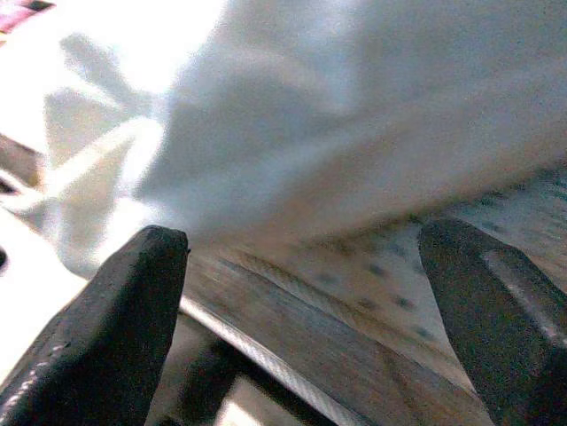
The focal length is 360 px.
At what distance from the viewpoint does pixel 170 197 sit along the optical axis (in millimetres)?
101

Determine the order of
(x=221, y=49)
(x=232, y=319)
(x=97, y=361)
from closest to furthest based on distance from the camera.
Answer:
(x=97, y=361), (x=221, y=49), (x=232, y=319)

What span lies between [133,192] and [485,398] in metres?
0.098

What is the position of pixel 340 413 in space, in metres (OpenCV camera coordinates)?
(0.027, 0.099, 0.179)

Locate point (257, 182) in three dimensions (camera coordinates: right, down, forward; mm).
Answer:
(-8, -8, 101)

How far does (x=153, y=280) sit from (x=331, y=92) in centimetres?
6.2

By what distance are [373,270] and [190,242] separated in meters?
0.105

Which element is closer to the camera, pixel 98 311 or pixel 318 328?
pixel 98 311

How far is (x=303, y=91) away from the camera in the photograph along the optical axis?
3.60 inches

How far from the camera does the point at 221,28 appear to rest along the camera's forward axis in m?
0.085

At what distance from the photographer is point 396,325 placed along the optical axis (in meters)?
0.160

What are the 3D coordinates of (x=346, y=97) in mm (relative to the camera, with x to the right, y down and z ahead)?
(16, -30, 95)

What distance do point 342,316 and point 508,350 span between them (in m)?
0.113

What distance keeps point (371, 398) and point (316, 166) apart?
0.116m

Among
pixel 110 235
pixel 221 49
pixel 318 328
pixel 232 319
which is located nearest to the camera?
pixel 221 49

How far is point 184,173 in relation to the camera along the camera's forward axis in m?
0.099

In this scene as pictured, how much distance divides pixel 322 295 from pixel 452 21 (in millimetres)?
130

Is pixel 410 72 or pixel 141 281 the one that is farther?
pixel 410 72

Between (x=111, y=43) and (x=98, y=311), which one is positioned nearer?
(x=98, y=311)

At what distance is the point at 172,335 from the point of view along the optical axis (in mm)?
88

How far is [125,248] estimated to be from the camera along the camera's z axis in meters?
0.080

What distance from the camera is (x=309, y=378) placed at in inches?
7.48

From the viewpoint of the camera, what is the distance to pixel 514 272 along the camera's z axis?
68 millimetres
